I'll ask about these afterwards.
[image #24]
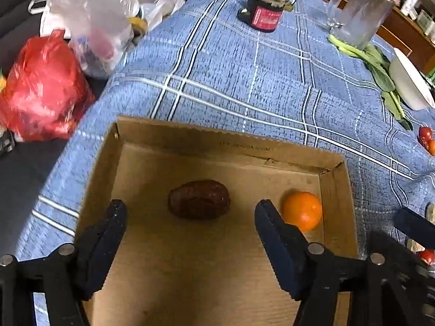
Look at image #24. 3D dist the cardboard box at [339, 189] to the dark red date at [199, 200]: 13.3 cm
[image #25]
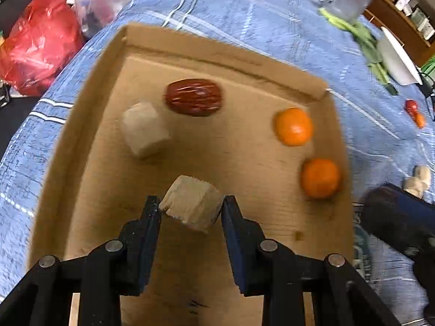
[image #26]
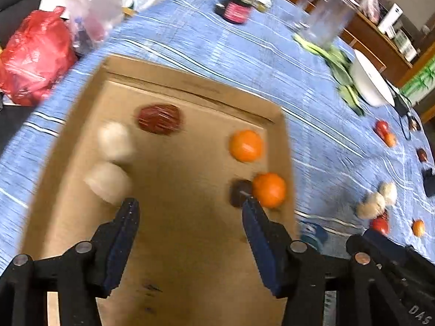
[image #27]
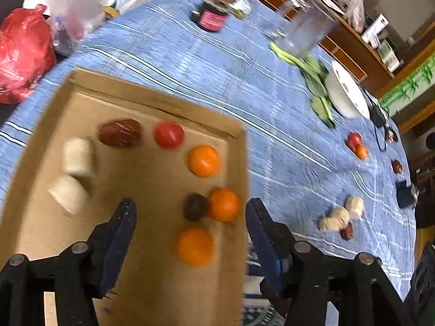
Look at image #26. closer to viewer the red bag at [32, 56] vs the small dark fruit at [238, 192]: the small dark fruit
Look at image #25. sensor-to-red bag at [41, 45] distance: 40.3 cm
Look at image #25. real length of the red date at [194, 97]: 4.4 cm
